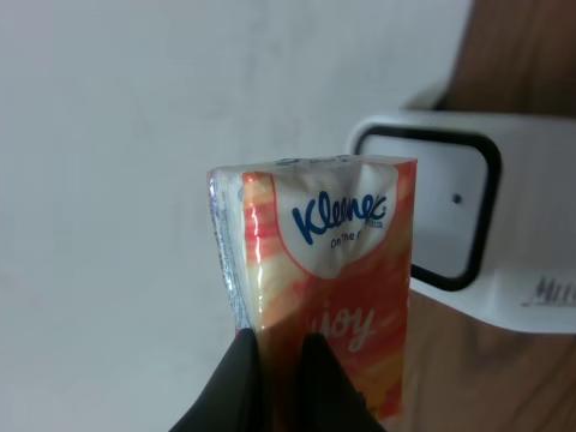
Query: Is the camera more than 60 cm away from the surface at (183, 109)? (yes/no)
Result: No.
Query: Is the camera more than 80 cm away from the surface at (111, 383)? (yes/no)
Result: No.
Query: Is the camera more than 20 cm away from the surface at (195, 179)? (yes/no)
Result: Yes.
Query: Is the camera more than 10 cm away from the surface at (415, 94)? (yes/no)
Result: Yes.
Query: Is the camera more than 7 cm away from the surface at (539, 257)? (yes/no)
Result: Yes.
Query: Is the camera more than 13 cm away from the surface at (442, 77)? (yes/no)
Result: Yes.
